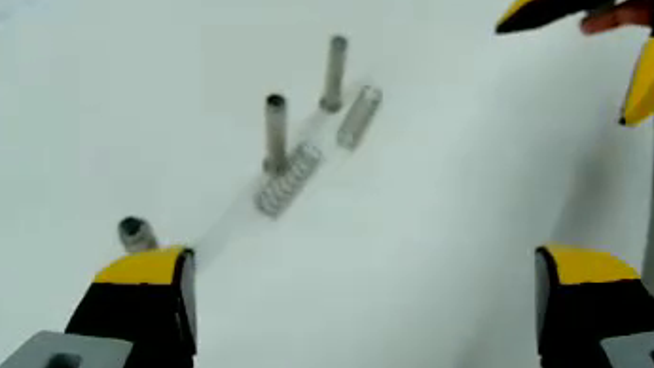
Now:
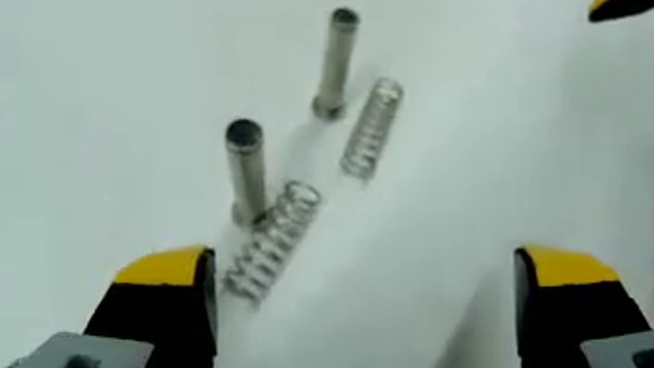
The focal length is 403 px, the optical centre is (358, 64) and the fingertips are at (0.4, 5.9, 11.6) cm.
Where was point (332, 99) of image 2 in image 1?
[333, 99]
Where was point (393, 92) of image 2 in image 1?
[374, 95]
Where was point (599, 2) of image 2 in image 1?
[503, 20]
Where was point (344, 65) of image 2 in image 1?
[339, 75]
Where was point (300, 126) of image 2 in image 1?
[311, 114]
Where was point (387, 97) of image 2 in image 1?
[370, 99]
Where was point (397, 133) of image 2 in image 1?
[376, 124]
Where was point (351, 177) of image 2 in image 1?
[342, 148]
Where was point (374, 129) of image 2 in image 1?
[360, 120]
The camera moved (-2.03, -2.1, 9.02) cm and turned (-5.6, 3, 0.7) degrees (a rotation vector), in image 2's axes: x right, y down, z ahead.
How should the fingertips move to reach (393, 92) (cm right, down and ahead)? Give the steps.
Same point in image 1: (374, 95)
Lens distortion: small
With the camera's turn undone = (374, 95) rotated by (5.6, -3, -0.7) degrees = (353, 55)
Shift in x = 353 − 393 = -40 px
Pixels from centre = 353 − 358 = -5 px
Depth = (focal length × move right − pixels from centre × move ahead) / shift = (403 × (-2.03) − (-5) × 9.02) / (-40) = (-818.09 − (-45.1)) / (-40) = -772.99 / (-40) = 19.3 cm
Right of the camera = (x − centre x) × depth / focal length = (393 − 358) × 19.3 / 403 = 1.7 cm
Down from the camera = (y − centre y) × depth / focal length = (92 − 64) × 19.3 / 403 = 1.3 cm
From the fingertips = (right, down, depth) − fingertips = (1.7, 1.3, 19.3) − (0.4, 5.9, 11.6) = (1.3, -4.6, 7.7) cm
Between the fingers? no
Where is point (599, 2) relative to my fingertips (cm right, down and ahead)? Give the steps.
Same point in image 1: (503, 20)
Lens distortion: too large to triangulate
Depth by eye ≈ 18.9 cm
Right of the camera ≈ 13.1 cm
Down from the camera ≈ -3.3 cm
From the fingertips = (right, down, depth) − fingertips = (13.1, -3.3, 18.9) − (0.4, 5.9, 11.6) = (12.7, -9.2, 7.3) cm
Between the fingers? no
